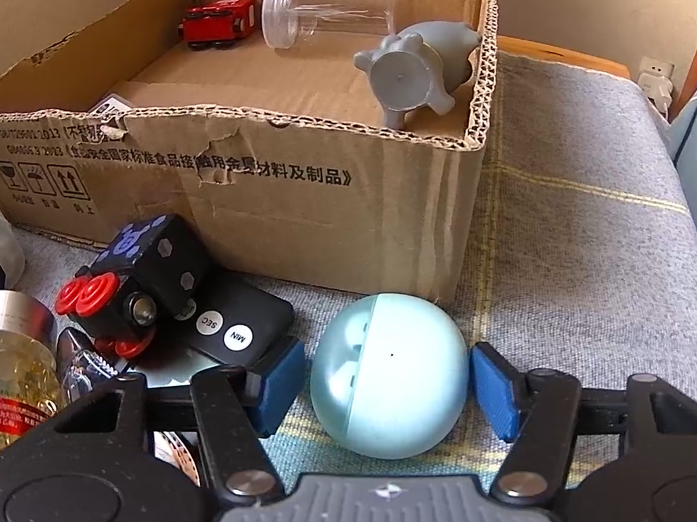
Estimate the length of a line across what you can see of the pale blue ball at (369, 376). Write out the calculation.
True size ≈ 4.6 cm
Opposite edges: (309, 376), (468, 376)
Apparent size = 468 - 309 = 159 px
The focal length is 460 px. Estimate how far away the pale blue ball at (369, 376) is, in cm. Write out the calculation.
Depth = focal length × true size / apparent size = 460 × 4.6 / 159 = 13.3 cm
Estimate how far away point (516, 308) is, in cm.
18.0
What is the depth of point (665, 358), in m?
0.163
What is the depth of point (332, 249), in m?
0.157
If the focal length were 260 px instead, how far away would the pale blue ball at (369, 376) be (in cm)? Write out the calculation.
Depth = focal length × true size / apparent size = 260 × 4.6 / 159 = 7.5 cm
